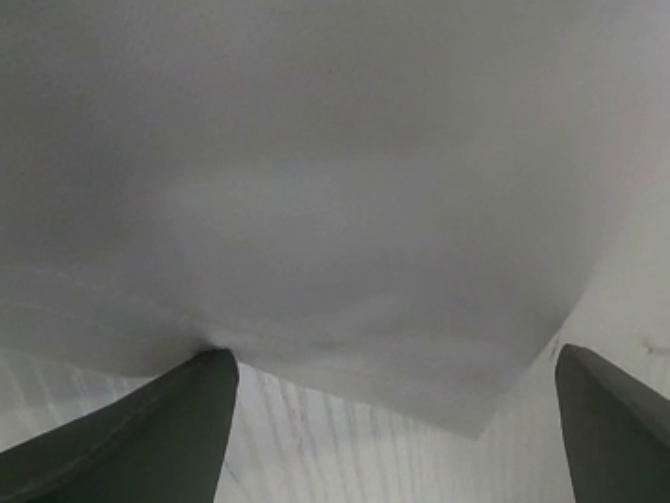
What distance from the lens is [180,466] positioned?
11.8 centimetres

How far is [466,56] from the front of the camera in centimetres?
12.8

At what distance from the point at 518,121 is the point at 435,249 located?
1.20 inches

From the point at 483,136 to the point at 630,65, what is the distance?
31 mm

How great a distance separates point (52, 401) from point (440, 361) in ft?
0.271

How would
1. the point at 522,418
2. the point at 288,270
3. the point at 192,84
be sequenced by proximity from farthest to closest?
the point at 522,418 > the point at 288,270 > the point at 192,84

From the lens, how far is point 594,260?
157 millimetres

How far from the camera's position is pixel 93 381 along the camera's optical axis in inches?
5.88

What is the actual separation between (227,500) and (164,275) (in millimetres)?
67

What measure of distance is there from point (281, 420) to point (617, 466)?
81mm

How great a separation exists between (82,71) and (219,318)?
0.174 feet

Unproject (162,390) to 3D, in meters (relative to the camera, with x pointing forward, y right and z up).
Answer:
(0.117, -0.027, -0.022)

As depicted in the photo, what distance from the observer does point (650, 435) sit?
9.3cm

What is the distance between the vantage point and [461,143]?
0.448 feet

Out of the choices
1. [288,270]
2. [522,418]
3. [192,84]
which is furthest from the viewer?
[522,418]

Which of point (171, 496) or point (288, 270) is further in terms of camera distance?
point (288, 270)

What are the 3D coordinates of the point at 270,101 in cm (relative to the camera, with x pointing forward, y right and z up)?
(12.6, -1.1, 2.5)

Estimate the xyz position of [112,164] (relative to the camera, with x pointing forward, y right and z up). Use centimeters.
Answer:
(12.7, -3.7, 1.5)

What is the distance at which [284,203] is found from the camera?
0.447 ft

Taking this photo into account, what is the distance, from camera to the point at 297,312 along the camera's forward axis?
15.0 centimetres

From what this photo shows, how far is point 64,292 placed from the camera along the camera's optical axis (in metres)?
0.137

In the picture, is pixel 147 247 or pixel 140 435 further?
pixel 147 247

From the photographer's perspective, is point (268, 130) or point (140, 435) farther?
point (268, 130)
